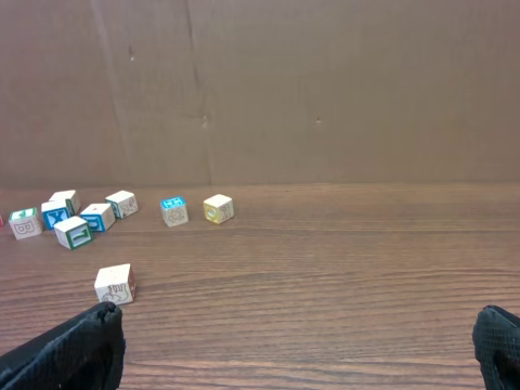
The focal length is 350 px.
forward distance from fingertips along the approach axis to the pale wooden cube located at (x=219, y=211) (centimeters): 38
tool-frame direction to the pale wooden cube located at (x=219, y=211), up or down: down
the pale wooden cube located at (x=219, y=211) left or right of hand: left
